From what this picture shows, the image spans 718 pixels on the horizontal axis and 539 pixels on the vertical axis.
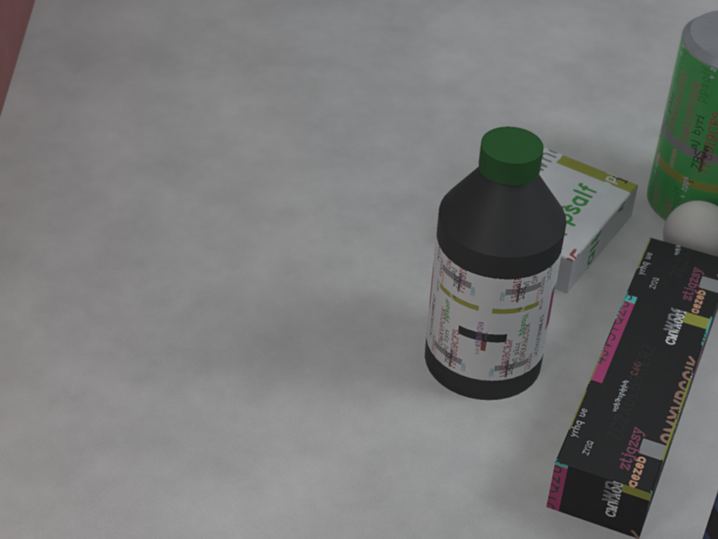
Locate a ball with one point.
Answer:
[693,227]

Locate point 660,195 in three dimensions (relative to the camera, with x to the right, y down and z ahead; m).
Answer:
(0.182, -0.045, 0.846)

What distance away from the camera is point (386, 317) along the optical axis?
2.563 ft

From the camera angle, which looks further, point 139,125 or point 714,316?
point 139,125

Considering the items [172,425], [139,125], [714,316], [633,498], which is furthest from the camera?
[139,125]

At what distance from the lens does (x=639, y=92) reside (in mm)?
962

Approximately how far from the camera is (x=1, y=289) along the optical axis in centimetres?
78.6

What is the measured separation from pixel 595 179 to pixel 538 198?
17.9 centimetres

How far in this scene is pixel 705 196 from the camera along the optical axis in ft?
2.703

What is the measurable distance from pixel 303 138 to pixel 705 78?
0.860ft

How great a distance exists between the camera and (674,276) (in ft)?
2.504

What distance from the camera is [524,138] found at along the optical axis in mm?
671

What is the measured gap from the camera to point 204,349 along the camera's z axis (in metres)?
0.756

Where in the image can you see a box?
(637, 391)

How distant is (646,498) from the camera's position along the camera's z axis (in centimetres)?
65.1

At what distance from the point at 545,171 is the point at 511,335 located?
0.172 meters

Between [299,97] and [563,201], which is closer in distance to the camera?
[563,201]

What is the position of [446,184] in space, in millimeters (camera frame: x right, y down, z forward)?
(55, -53, 875)

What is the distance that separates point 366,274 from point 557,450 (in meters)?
0.163
